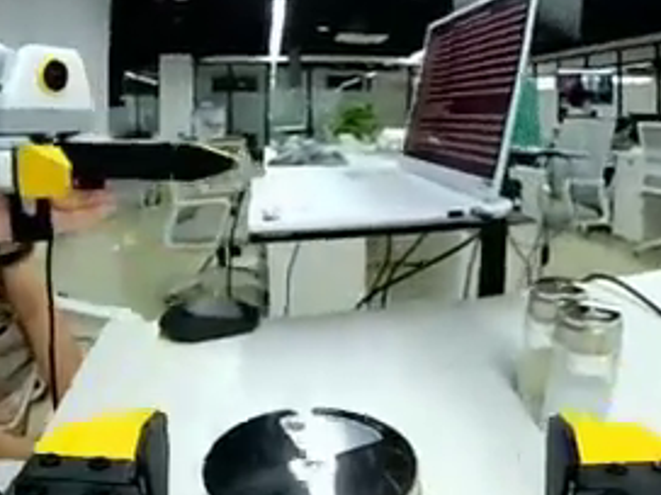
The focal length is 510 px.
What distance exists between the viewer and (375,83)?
476.5 centimetres

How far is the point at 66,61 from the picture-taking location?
0.320 metres

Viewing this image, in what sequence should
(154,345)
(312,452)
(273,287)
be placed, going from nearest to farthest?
(312,452)
(154,345)
(273,287)

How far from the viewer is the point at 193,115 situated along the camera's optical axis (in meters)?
4.855

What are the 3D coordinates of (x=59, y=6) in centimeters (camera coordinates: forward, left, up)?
(345.8, 228.0, 191.2)

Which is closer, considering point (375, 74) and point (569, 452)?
point (569, 452)

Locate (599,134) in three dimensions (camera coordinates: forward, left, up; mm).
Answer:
(2401, -1421, 573)

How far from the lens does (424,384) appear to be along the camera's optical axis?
0.398m

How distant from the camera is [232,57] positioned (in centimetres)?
489.6

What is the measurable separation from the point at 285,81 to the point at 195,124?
0.997 metres

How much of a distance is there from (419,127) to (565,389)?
1.751ft

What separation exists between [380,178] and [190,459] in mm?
508

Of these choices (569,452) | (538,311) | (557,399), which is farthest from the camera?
(538,311)

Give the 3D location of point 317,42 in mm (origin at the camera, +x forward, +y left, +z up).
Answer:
(4728, 146, 1999)

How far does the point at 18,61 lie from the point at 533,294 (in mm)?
402

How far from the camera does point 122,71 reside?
4671 mm

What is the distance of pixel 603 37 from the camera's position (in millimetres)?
4730

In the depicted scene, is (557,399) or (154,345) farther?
(154,345)

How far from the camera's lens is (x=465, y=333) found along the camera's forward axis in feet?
1.617

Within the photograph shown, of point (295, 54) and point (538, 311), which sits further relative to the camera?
point (295, 54)

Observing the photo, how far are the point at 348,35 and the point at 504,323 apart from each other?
15.713 feet

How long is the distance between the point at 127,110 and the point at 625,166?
15.031ft

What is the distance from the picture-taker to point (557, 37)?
1582mm
